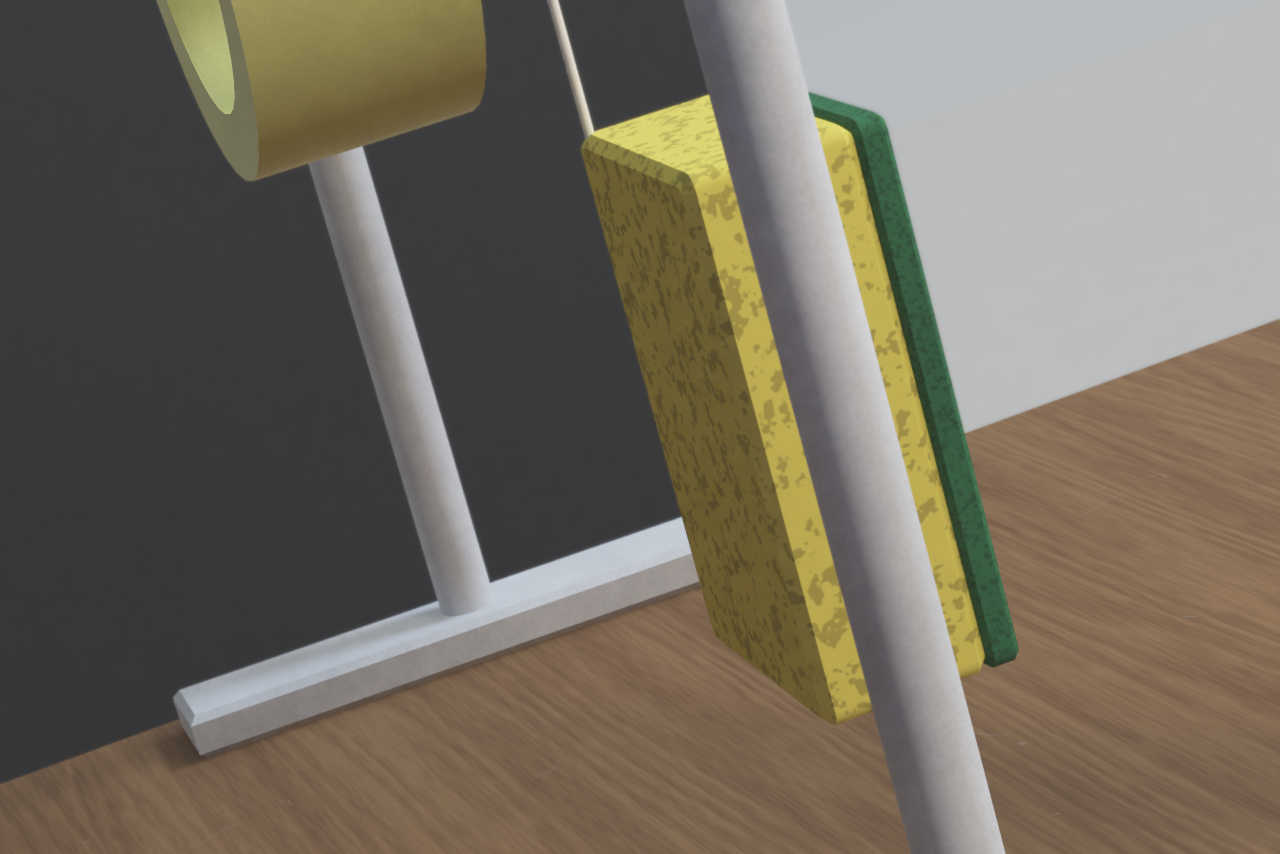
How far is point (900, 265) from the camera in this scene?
634 mm

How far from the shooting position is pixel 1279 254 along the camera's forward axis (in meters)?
3.944

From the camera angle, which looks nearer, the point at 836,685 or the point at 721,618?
the point at 836,685

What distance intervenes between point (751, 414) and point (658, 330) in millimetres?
43

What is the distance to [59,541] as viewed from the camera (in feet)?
5.790

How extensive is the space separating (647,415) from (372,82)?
1.115m

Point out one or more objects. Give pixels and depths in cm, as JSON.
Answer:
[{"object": "sponge", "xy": [748, 406], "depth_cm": 63.1}]

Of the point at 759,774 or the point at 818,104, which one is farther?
the point at 759,774

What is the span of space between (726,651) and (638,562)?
59 millimetres

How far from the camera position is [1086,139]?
185.90 inches

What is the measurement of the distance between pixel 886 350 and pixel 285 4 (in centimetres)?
15.3

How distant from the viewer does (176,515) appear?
1.781 meters

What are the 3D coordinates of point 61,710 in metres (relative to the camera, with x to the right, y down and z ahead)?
(-0.274, 0.134, 1.778)

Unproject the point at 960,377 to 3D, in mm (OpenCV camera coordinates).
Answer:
(325, -50, 3816)

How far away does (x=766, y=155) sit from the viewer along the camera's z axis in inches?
21.95

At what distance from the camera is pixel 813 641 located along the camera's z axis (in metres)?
0.642

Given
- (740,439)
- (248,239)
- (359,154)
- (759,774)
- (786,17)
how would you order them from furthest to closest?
1. (248,239)
2. (359,154)
3. (759,774)
4. (740,439)
5. (786,17)

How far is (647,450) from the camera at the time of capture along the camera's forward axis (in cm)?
185.3
